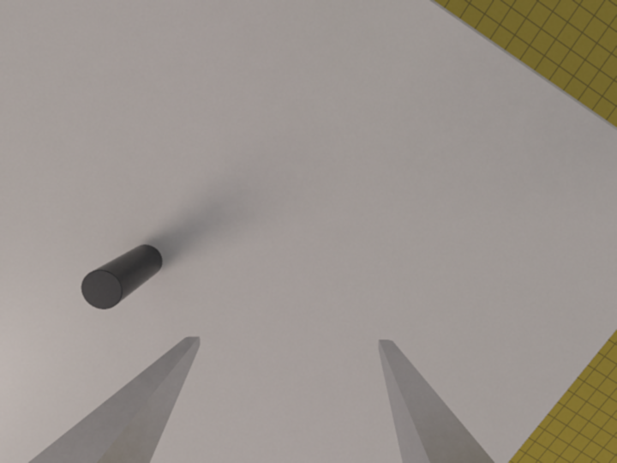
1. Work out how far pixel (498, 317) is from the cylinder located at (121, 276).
21.4 cm
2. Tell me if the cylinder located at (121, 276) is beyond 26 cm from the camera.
Nope
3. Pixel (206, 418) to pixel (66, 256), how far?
13.3 cm
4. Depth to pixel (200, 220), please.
24.8 cm
